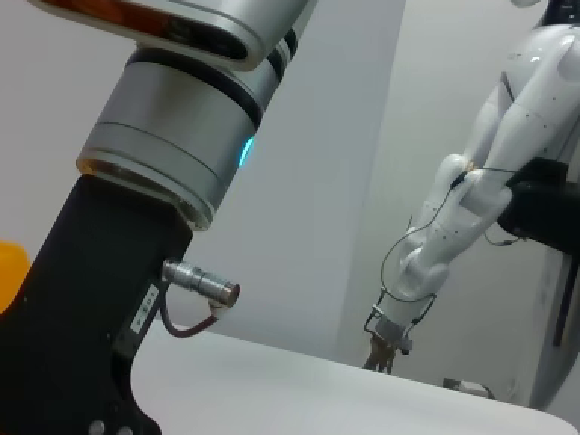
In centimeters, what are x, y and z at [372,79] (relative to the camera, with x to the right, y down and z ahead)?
(7.3, -12.3, 82.3)

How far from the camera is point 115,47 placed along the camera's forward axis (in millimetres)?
832

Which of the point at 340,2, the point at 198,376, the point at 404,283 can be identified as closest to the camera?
the point at 198,376

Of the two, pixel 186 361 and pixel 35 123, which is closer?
pixel 186 361

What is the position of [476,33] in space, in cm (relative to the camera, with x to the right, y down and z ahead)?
(49.6, -49.3, 251.3)

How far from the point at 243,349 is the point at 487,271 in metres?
1.922

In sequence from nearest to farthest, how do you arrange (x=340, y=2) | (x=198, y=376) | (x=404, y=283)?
1. (x=198, y=376)
2. (x=340, y=2)
3. (x=404, y=283)

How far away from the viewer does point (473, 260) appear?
102.94 inches

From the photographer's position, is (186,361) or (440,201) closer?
(186,361)

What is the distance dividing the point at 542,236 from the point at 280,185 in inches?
48.70

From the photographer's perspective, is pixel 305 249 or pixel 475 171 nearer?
pixel 305 249

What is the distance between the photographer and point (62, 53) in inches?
32.91

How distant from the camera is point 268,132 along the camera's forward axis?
83.6 cm

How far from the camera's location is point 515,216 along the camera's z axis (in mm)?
1932

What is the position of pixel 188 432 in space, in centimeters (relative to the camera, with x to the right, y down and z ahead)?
(-6.5, 13.8, 59.3)

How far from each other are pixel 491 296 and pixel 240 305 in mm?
1862

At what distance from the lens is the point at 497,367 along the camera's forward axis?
2644 mm

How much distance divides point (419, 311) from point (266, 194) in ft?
3.759

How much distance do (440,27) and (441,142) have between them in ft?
1.019

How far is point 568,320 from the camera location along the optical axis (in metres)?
2.054

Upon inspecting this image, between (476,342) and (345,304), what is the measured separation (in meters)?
1.850

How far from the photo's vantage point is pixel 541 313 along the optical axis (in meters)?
2.113

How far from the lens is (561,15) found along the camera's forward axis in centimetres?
202.7
